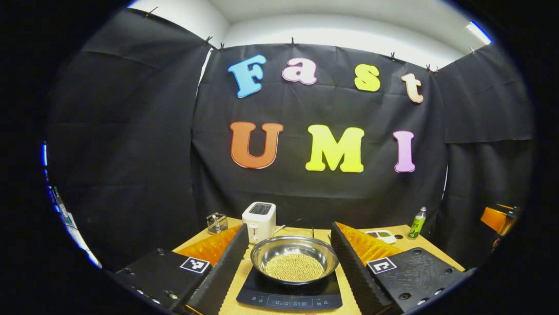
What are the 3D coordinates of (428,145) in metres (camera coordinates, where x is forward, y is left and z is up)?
(0.755, -0.990, 0.090)

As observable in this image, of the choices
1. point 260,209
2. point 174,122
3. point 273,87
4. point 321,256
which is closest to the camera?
point 321,256

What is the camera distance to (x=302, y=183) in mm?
925

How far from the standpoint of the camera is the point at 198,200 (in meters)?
0.941

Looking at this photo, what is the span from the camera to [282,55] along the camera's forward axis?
0.930m

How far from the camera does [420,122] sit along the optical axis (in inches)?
30.35

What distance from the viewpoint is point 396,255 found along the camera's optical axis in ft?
0.202

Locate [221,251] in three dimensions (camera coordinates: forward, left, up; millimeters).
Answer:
(96, 44, -76)

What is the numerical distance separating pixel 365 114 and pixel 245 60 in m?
0.917

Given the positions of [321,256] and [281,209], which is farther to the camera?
[281,209]

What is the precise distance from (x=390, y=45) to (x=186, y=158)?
6.194ft

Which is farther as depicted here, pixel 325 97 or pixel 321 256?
pixel 325 97

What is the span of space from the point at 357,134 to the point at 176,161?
1080mm

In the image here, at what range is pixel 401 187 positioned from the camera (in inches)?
31.50

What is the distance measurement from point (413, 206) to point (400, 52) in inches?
57.05

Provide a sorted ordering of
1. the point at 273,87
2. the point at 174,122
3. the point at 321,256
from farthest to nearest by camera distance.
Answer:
1. the point at 273,87
2. the point at 174,122
3. the point at 321,256

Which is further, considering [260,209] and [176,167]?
[176,167]

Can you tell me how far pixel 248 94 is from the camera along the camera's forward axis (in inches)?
37.06

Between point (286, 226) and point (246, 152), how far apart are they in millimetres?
527

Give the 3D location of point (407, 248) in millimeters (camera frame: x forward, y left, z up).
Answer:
(458, -563, -483)

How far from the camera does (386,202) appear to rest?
824 mm

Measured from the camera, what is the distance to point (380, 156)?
85.5 centimetres

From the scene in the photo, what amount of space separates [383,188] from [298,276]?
778mm
